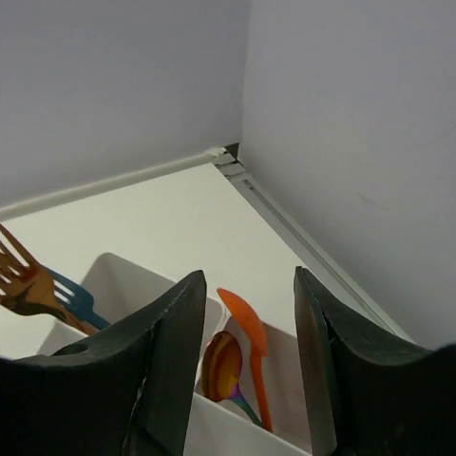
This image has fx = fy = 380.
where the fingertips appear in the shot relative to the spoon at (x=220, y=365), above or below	Above.
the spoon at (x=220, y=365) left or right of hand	Left.
